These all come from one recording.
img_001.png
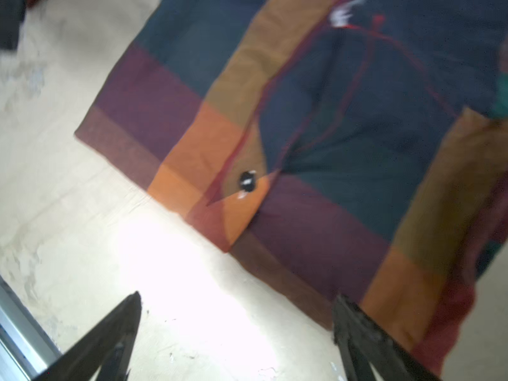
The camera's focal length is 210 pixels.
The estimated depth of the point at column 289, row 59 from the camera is 0.164 meters.
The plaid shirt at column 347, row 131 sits 0.161 meters from the camera.
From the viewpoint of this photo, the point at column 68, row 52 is 0.194 meters away.
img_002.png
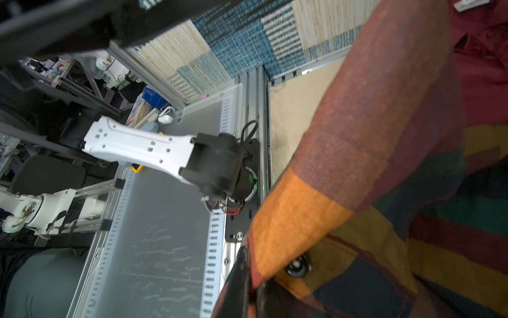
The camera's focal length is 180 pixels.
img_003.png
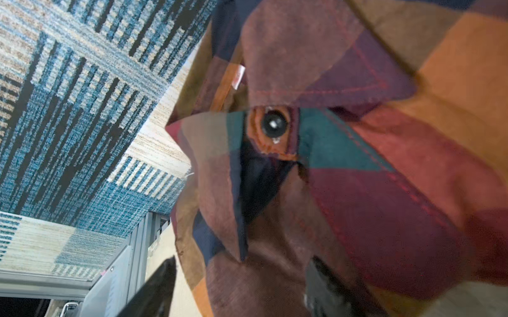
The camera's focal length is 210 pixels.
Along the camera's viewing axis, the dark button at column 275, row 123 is 0.100 meters out.
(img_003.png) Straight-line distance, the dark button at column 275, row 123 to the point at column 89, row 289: 0.694 meters.
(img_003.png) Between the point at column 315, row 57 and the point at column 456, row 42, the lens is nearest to the point at column 456, row 42.
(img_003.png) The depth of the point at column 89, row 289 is 0.529 meters.
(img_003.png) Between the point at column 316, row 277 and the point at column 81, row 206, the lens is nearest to the point at column 316, row 277.
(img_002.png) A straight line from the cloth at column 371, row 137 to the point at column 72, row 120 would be 0.425 meters long.
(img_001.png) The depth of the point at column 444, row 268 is 0.162 meters.
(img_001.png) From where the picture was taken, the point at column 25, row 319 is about 0.169 meters away.
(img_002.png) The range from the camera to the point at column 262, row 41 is 0.438 meters.
